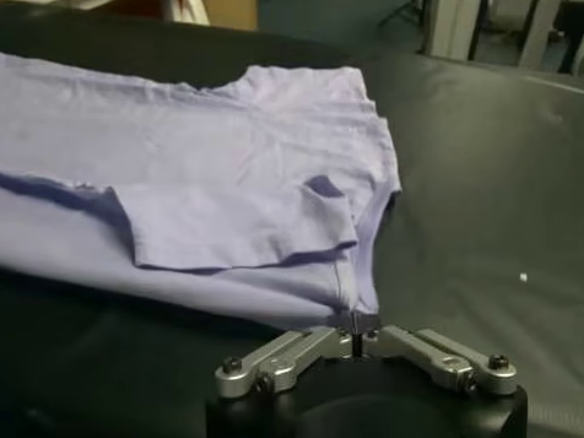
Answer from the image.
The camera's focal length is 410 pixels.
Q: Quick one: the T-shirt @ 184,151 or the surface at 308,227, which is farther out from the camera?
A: The T-shirt @ 184,151
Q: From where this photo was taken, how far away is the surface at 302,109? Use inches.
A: Approximately 16.9in
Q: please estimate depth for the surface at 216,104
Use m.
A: Approximately 0.442m
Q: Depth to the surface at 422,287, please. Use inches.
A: Approximately 10.9in
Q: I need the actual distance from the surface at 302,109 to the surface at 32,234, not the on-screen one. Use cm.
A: Approximately 26.5cm
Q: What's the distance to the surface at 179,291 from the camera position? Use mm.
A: Approximately 273mm
